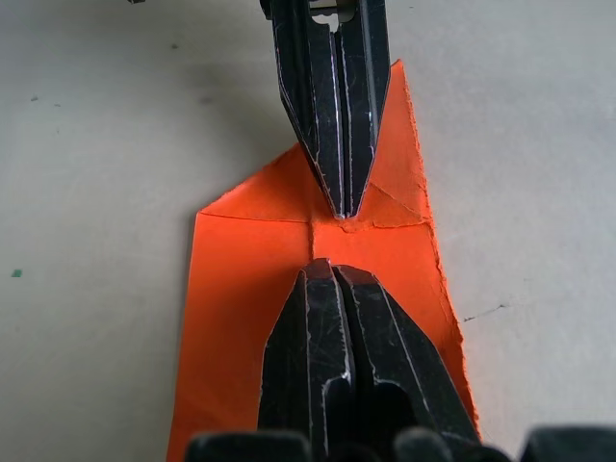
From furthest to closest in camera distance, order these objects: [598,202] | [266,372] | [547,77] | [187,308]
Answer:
[547,77]
[598,202]
[187,308]
[266,372]

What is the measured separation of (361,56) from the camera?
4.11 inches

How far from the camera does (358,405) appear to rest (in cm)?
6.1

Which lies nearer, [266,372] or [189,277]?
[266,372]

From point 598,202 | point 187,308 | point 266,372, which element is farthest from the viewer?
point 598,202

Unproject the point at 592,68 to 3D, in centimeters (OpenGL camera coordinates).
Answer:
(11.7, 6.6, -15.4)

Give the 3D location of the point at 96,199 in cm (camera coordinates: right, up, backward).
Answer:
(-6.7, 0.9, -11.8)

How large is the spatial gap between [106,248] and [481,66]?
0.156 meters

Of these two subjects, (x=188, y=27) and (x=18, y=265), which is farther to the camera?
(x=188, y=27)

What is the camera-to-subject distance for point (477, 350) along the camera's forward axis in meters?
0.099

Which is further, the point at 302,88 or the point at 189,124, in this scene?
the point at 189,124

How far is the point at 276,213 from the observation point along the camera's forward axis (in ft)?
0.380

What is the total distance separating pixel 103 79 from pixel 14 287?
8.3 centimetres

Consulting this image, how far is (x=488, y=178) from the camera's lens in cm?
12.6

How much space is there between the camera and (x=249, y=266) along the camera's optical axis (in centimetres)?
10.7

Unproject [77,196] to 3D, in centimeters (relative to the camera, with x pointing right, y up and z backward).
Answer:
(-7.3, 1.0, -11.8)

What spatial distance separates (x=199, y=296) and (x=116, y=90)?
0.294ft

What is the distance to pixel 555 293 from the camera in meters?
0.107

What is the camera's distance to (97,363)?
0.095 metres

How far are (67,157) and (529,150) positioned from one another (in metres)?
0.160

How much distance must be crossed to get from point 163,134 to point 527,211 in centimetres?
12.5

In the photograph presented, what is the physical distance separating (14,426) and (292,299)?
73 millimetres

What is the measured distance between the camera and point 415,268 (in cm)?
10.8
